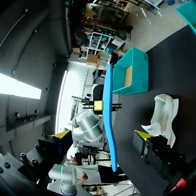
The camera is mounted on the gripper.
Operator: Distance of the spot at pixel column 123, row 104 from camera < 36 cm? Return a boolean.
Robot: False
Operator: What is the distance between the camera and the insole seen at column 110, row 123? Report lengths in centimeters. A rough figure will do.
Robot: The camera is 16 cm from the insole seen at column 110, row 123.
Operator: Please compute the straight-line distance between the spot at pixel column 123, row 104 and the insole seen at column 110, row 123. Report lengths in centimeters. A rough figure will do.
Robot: Looks like 68 cm.
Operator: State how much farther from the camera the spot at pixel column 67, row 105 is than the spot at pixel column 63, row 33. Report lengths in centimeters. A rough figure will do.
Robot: by 181 cm
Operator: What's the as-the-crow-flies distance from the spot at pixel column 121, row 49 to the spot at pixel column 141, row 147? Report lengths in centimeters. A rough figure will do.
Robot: About 399 cm.
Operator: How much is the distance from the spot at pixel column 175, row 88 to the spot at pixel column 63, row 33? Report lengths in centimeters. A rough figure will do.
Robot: Around 430 cm.
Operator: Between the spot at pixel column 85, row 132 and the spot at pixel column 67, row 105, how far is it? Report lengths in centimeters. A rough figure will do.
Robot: My estimate is 454 cm.
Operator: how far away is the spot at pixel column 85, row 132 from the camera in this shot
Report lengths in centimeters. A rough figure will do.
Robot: That's 44 cm.
